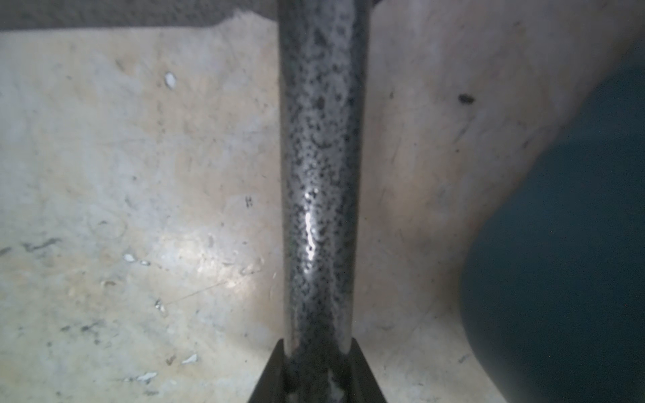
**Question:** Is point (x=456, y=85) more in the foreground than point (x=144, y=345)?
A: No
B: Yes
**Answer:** B

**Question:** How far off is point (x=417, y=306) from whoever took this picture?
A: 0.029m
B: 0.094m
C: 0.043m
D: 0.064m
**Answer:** B

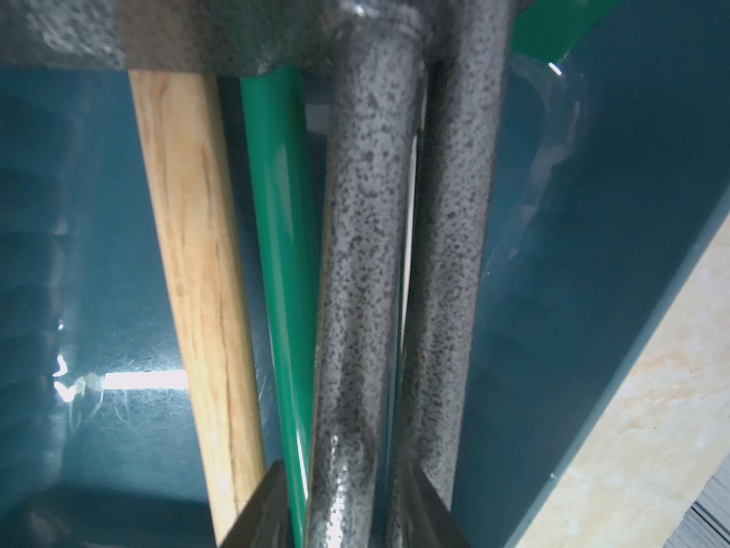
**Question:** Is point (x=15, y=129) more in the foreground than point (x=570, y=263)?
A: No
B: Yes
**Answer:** B

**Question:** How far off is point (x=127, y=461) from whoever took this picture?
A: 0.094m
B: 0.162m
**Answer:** B

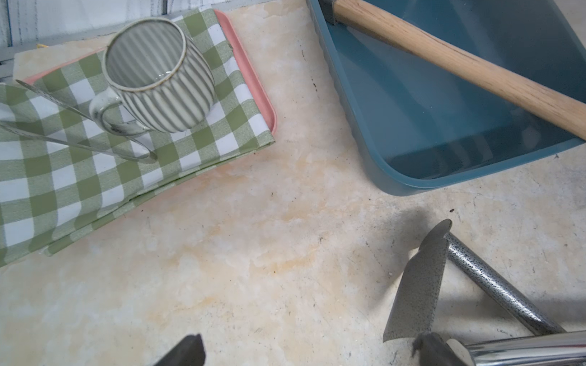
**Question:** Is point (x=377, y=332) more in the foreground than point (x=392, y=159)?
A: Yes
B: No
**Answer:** A

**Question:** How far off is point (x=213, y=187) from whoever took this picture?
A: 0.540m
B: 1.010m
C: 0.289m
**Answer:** C

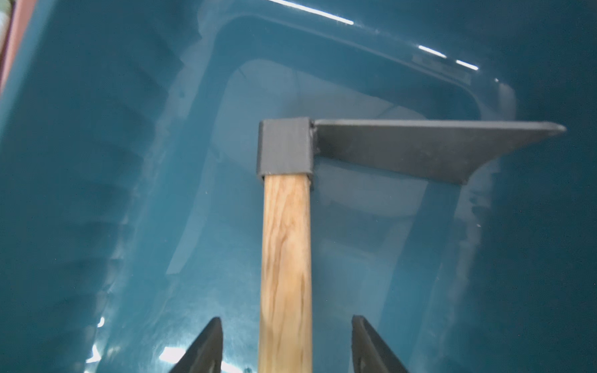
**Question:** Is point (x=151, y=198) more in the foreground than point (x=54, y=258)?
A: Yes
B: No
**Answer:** B

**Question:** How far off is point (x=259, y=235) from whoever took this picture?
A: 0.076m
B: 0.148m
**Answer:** B

